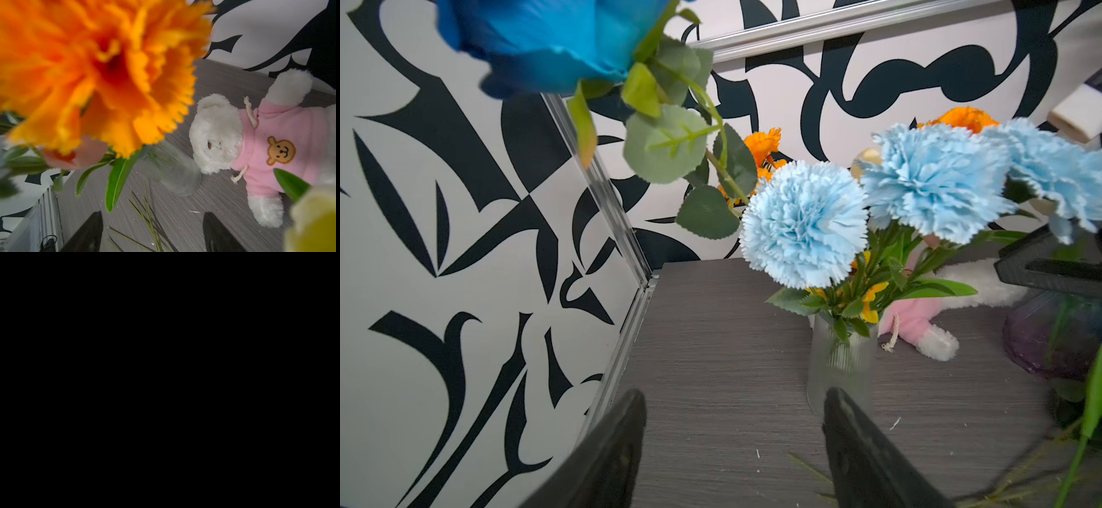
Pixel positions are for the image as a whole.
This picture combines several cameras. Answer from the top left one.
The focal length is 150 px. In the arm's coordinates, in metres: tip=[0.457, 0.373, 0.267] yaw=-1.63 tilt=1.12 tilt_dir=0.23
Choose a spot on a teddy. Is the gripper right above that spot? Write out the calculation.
Teddy: at (275, 147)
Going straight down, the gripper lands at: (225, 232)
Gap right in the picture ≈ 0.103 m
Gap up in the picture ≈ 0.093 m
Picture right, in the arm's axes = (cos(yaw), sin(yaw)) = (cos(-1.63), sin(-1.63)) = (-0.059, -0.998)
Picture up, in the arm's axes = (-sin(yaw), cos(yaw)) = (0.998, -0.059)
Move = gap right × picture right + gap up × picture up = 0.103 × (-0.059, -0.998) + 0.093 × (0.998, -0.059) = (0.087, -0.108) m
Goal = tip + move = (0.457, 0.373) + (0.087, -0.108) = (0.544, 0.265) m
Distance to move = √(0.087² + (-0.108)²) = 0.139 m
Lined up (within 0.02 m)? 0.139 ≥ 0.02, so no
